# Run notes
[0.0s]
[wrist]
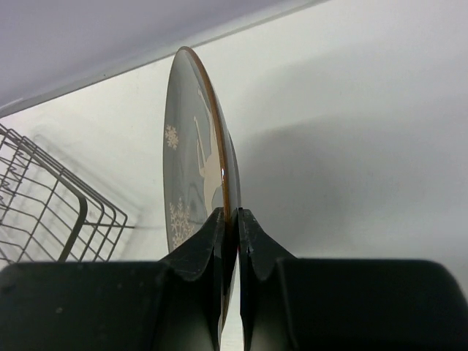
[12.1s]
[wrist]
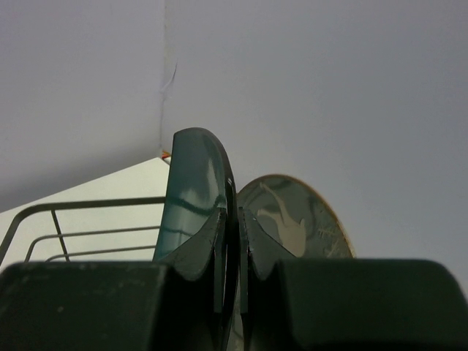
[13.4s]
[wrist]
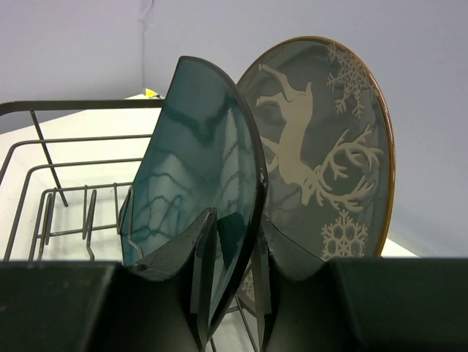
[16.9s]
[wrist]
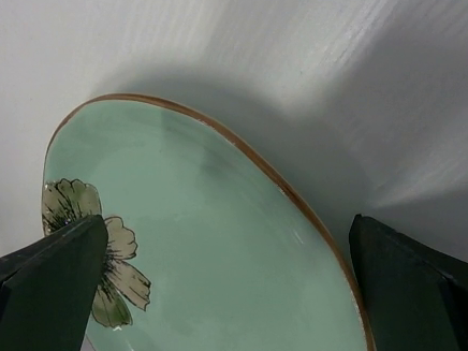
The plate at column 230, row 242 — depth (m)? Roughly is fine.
Roughly 0.17 meters from the viewpoint.
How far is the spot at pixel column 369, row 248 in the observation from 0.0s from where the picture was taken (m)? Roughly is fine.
0.30 meters from the camera.
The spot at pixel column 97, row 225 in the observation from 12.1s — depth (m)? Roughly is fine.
Estimated at 0.42 meters.
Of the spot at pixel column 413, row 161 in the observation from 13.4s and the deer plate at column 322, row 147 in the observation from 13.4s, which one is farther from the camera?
The spot at pixel column 413, row 161 in the observation from 13.4s is further away.
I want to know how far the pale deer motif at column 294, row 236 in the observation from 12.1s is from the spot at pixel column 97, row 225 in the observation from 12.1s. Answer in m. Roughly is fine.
I get 0.31 meters.
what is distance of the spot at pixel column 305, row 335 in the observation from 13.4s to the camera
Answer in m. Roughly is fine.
Around 0.05 meters.
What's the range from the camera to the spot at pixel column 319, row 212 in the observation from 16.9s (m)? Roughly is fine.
Somewhere near 0.16 meters.
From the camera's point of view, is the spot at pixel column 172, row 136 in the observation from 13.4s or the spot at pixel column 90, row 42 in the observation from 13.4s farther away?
The spot at pixel column 90, row 42 in the observation from 13.4s is further.
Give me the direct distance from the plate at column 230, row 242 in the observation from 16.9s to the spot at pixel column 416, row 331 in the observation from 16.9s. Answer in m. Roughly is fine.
Close to 0.09 meters.
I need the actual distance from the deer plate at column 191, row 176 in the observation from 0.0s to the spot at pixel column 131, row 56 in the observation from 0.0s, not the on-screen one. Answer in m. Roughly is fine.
0.42 meters
